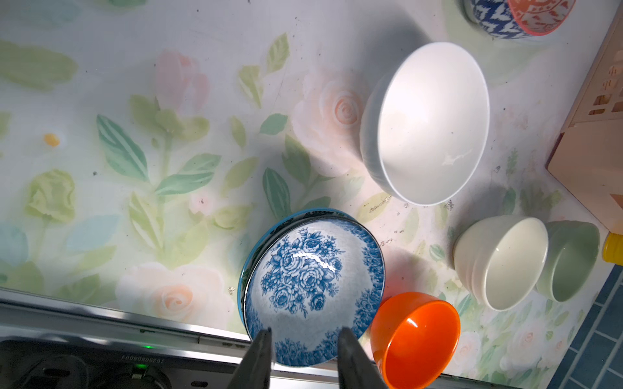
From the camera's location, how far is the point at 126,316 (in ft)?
0.635

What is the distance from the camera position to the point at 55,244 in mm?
164

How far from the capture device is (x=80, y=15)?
14.3 cm

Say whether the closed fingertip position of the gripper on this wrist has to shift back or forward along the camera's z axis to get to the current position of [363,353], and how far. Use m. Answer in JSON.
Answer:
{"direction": "back", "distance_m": 0.019}

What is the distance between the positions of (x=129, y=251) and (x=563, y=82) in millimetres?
569

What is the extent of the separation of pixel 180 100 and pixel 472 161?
25.8 cm

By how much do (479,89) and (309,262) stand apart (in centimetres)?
20.6

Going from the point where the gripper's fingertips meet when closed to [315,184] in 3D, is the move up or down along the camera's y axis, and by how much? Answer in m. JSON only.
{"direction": "up", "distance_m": 0.072}

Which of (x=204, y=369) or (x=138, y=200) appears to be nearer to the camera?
(x=138, y=200)

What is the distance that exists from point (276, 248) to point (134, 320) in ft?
0.470

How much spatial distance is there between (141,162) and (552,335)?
809 mm

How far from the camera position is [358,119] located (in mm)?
222

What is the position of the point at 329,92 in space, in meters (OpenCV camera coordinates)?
(0.023, -0.102, 0.207)

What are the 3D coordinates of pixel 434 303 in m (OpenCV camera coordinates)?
(0.143, 0.099, 0.239)

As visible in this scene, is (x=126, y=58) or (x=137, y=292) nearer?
(x=126, y=58)

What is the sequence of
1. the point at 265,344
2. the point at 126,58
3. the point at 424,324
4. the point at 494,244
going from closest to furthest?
the point at 265,344 → the point at 126,58 → the point at 494,244 → the point at 424,324

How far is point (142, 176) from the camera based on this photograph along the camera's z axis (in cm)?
17.3

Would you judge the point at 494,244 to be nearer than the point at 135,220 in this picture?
No

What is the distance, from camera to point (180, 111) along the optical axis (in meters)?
0.172

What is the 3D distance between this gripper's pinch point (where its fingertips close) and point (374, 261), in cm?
10.9

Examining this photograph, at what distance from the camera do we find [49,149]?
152 millimetres

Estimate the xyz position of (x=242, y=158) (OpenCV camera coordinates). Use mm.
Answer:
(-56, -41, 194)

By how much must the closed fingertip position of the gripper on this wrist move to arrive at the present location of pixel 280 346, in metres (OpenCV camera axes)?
(-0.022, 0.063, 0.097)

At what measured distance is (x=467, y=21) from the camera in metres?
0.240

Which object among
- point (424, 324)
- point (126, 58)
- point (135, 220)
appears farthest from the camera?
point (424, 324)

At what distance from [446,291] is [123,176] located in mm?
414

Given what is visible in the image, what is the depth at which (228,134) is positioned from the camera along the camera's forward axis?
0.614 feet
